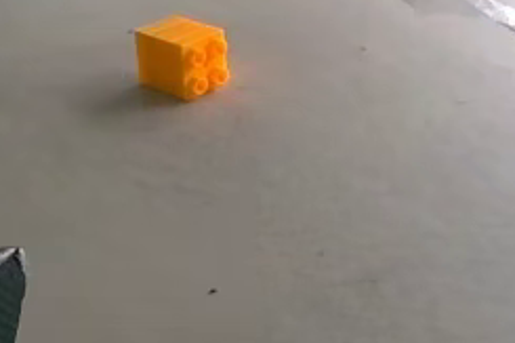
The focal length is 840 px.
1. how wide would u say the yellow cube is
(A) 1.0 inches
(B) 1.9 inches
B
